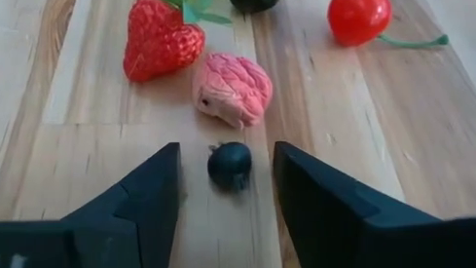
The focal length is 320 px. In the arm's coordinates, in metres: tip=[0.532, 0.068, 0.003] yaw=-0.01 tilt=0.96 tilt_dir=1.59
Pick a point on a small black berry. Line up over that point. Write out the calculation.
Small black berry: pixel (231, 165)
Where the gripper would land: (232, 154)
Offset right in the picture ≈ -0.001 m
Offset up in the picture ≈ -0.006 m
Picture right, in the arm's axes = (cos(yaw), sin(yaw)) = (cos(-0.01), sin(-0.01)) = (1.000, -0.010)
Picture up, in the arm's axes = (-sin(yaw), cos(yaw)) = (0.010, 1.000)
Move = offset right * picture right + offset up * picture up = -0.001 * (1.000, -0.010) + (-0.006) * (0.010, 1.000) = (-0.001, -0.006) m
New position = tip + move = (0.532, 0.068) + (-0.001, -0.006) = (0.531, 0.062) m
Length of the move = sqrt((-0.001)^2 + (-0.006)^2) = 0.006 m
Lined up before the move (within 0.02 m)? 0.006 < 0.02, so yes
